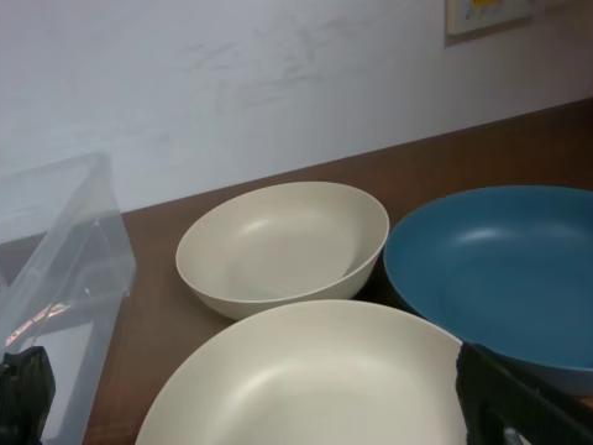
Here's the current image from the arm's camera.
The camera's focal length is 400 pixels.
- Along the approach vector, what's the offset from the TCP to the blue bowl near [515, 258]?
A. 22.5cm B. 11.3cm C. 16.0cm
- A. 22.5cm
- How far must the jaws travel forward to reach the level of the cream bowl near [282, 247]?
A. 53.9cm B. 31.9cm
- B. 31.9cm
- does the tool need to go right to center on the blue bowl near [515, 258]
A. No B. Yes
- B. Yes
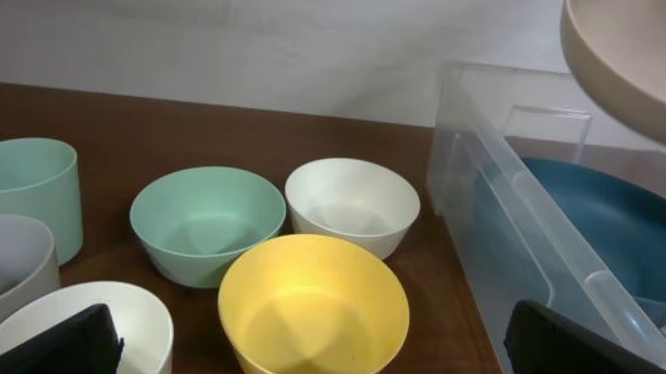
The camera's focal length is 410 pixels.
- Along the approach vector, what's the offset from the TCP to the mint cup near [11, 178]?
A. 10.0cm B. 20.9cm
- B. 20.9cm
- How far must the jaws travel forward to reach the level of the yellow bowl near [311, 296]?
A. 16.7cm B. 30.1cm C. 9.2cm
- A. 16.7cm
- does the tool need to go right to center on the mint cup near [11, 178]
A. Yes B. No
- B. No
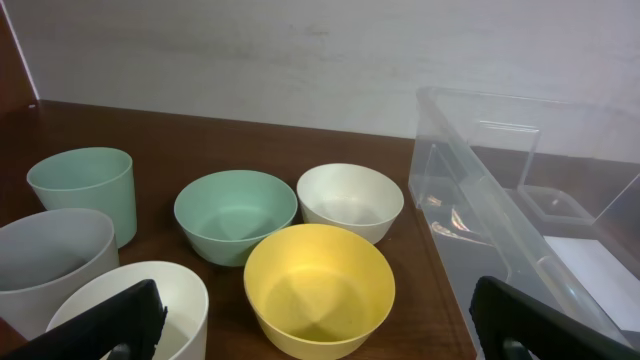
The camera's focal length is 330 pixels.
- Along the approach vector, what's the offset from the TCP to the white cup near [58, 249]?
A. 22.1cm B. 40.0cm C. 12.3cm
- C. 12.3cm
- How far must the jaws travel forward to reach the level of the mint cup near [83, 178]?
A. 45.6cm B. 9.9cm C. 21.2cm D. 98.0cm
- C. 21.2cm
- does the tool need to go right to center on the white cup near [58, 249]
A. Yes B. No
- B. No
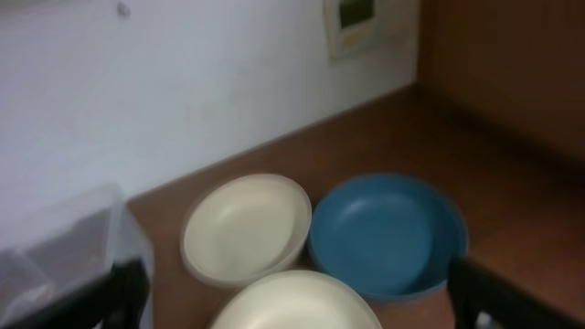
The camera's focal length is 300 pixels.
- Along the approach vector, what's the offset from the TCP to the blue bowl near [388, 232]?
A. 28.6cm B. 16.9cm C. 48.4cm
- A. 28.6cm
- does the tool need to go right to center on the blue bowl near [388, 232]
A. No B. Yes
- B. Yes
